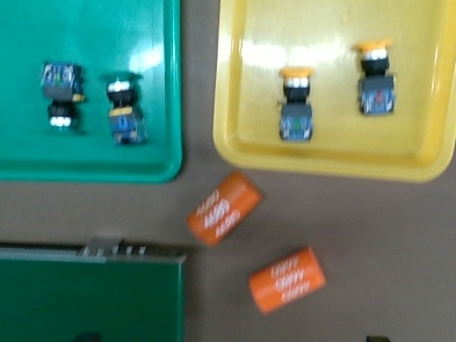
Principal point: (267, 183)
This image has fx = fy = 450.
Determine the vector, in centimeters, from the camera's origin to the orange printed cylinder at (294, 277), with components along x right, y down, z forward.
(3.0, 10.7, 51.2)
